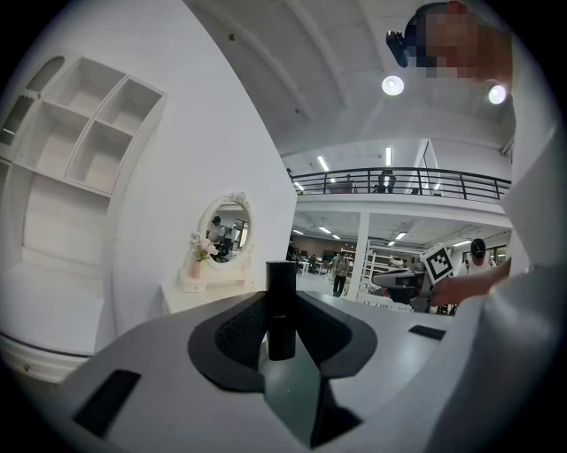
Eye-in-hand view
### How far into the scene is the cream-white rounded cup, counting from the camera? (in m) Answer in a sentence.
This image doesn't seem to have a cream-white rounded cup in it.

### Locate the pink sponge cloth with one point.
There isn't a pink sponge cloth in this view.

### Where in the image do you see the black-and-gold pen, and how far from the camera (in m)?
I can't answer that: there isn't a black-and-gold pen in the photo.

